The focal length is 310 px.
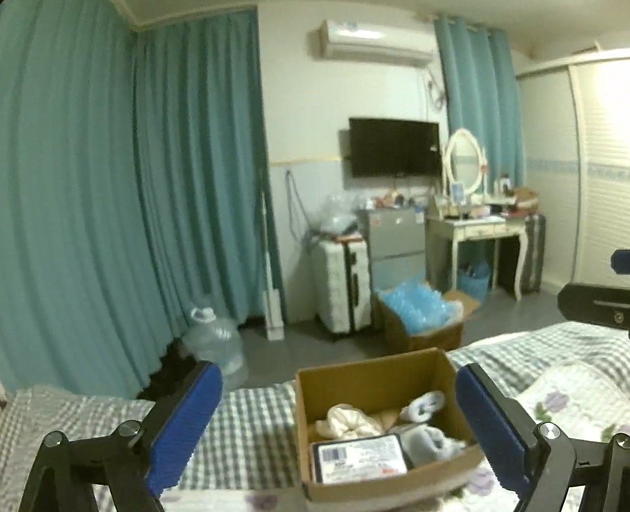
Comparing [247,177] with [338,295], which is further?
[247,177]

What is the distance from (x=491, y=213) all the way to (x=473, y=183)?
0.31 m

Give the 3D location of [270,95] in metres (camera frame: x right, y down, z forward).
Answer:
(-0.312, -1.087, 1.857)

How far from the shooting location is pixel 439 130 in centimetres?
202.8

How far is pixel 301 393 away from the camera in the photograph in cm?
38.9

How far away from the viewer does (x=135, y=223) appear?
167.6 centimetres

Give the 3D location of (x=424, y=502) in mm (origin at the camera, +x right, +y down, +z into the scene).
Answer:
(132, 303, 269)

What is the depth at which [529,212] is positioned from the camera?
1.92 m

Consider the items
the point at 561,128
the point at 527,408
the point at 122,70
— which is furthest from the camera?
the point at 561,128

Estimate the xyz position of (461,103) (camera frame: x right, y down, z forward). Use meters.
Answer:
(1.124, -1.235, 2.016)

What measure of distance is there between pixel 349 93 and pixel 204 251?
57.49 inches

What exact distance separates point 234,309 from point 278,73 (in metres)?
1.69

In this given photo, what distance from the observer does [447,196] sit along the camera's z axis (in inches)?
81.82

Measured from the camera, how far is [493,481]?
273 millimetres

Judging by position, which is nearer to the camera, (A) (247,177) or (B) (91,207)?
(B) (91,207)

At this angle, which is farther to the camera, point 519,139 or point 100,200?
point 519,139

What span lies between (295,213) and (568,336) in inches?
69.41

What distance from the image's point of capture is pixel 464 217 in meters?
1.94

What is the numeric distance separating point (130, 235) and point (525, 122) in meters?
3.18

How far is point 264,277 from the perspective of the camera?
6.826 ft

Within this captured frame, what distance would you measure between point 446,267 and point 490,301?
509 mm

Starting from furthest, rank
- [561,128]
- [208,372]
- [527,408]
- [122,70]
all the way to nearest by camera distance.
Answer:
1. [561,128]
2. [122,70]
3. [527,408]
4. [208,372]

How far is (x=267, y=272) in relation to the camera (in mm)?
2056
